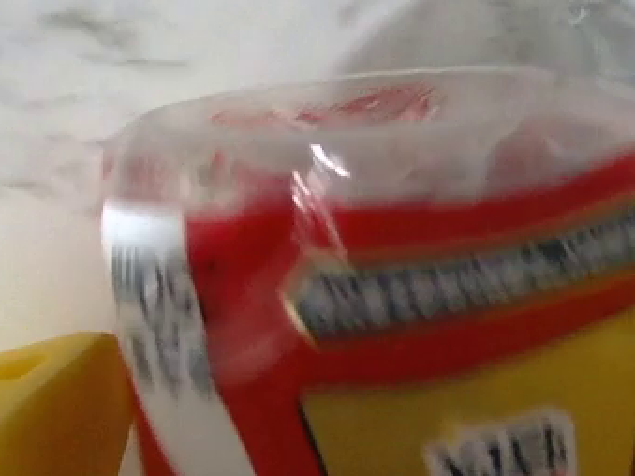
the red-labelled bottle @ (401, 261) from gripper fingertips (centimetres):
4.0
